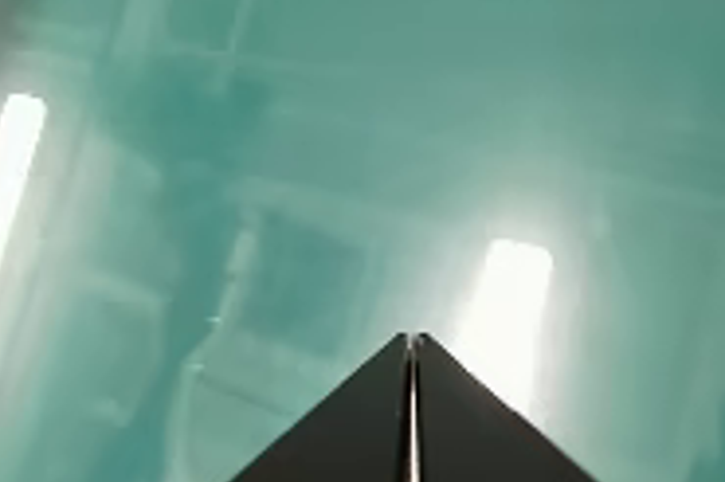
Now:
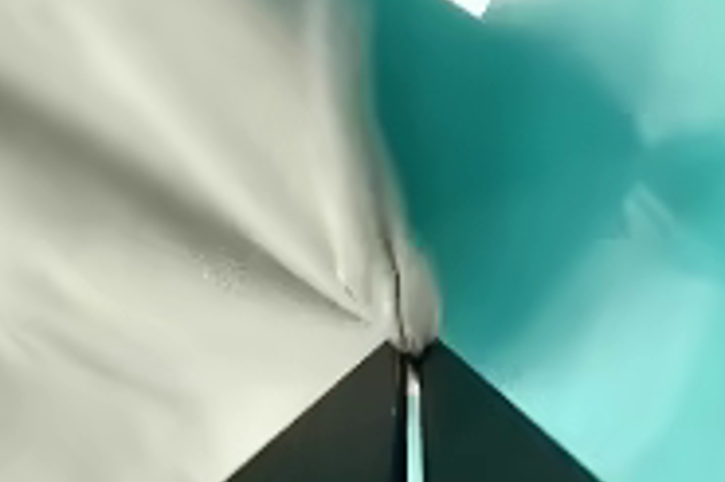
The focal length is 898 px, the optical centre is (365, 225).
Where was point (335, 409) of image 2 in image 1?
on the gripper
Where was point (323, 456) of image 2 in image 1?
on the gripper
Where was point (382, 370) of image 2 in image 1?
on the gripper
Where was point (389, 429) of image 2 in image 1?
on the gripper
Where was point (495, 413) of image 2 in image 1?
on the gripper
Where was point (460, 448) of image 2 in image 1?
on the gripper
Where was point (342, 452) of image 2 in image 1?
on the gripper
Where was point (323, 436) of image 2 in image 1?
on the gripper
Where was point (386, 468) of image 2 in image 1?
on the gripper
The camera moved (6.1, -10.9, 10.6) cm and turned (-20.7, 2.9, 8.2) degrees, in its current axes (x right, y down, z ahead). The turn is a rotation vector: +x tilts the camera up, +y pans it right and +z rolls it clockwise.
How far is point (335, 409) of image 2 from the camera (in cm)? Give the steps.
Same point in image 1: it moves with the camera, so can't triangulate
Depth ≈ 13.1 cm
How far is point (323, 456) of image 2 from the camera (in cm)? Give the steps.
Same point in image 1: it moves with the camera, so can't triangulate
Depth ≈ 11.6 cm
